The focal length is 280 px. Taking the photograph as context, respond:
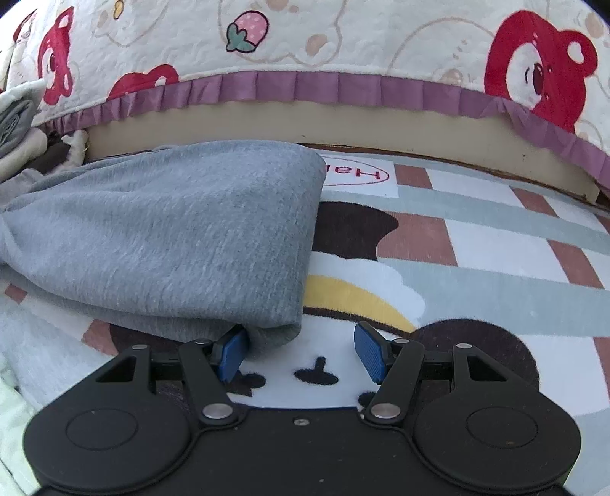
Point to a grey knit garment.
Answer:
[172, 244]

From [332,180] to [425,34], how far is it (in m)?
0.244

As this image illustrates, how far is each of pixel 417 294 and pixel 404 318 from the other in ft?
0.080

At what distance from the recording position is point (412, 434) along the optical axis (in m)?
0.050

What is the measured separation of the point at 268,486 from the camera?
38 millimetres

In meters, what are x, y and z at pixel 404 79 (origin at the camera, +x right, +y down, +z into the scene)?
(0.136, -0.245, 0.301)

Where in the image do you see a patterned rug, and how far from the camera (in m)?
(477, 244), 0.225 m

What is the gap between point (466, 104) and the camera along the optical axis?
297mm

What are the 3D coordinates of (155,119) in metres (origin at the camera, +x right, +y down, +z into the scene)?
(-0.260, -0.261, 0.416)

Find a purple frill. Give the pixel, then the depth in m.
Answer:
(305, 90), 0.345 m

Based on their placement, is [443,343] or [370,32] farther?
[370,32]

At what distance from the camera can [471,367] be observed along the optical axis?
79 millimetres

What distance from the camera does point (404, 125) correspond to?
1.146ft

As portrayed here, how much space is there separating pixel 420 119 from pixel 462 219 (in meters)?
0.178

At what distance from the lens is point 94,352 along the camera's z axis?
0.505 ft

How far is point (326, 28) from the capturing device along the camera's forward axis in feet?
0.911

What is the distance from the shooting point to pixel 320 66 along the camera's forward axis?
1.040 ft

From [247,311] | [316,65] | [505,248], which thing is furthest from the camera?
[316,65]

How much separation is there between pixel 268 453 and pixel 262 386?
0.103m

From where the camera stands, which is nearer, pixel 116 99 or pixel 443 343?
pixel 443 343
